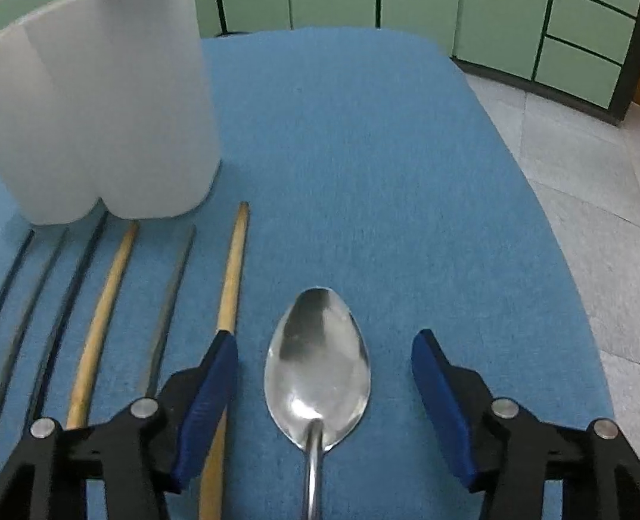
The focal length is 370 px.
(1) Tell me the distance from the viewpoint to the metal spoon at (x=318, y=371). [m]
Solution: Somewhere near 0.115 m.
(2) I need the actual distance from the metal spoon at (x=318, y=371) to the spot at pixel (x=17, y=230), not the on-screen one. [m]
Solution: Just about 0.223 m.
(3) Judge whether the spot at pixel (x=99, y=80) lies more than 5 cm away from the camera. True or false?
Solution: True
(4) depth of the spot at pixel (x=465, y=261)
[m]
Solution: It's 0.154 m away.
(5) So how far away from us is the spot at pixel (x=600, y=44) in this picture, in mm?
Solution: 935 mm or so.
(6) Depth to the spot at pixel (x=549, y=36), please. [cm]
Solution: Around 104.7 cm.
